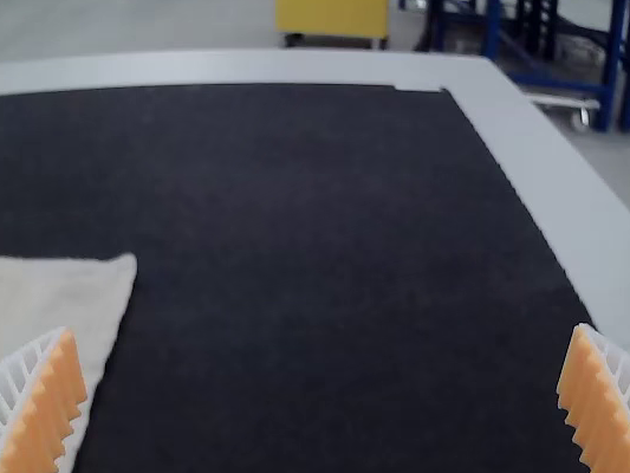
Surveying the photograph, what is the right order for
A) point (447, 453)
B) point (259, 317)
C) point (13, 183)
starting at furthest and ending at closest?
point (13, 183) → point (259, 317) → point (447, 453)

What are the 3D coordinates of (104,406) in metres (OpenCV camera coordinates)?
(-0.122, 0.098, 0.349)

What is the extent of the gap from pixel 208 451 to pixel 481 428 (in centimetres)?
15.1

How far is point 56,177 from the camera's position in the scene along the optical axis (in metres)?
0.60

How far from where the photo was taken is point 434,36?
383.6cm

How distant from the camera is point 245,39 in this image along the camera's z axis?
12.708 ft

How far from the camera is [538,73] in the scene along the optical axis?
3.29 metres

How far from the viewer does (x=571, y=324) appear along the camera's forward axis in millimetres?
427

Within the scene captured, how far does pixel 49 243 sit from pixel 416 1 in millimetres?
5172

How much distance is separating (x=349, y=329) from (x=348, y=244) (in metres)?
0.11

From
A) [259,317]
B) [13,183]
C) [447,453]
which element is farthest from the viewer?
[13,183]

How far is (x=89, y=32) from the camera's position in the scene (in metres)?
4.11

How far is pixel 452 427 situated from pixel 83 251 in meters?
0.31

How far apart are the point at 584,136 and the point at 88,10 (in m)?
3.95

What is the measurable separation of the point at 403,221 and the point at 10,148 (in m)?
0.46

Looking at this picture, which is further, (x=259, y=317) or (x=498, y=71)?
(x=498, y=71)

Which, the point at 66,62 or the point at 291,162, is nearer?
the point at 291,162

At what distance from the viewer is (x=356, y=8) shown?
3587mm

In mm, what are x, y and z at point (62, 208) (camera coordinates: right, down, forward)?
(-228, -26, 550)

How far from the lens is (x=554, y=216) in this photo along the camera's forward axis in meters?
0.57

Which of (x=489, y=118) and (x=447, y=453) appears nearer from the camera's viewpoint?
(x=447, y=453)

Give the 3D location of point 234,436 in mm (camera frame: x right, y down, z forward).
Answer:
(-43, 108, 337)

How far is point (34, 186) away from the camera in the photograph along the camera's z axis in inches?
23.15
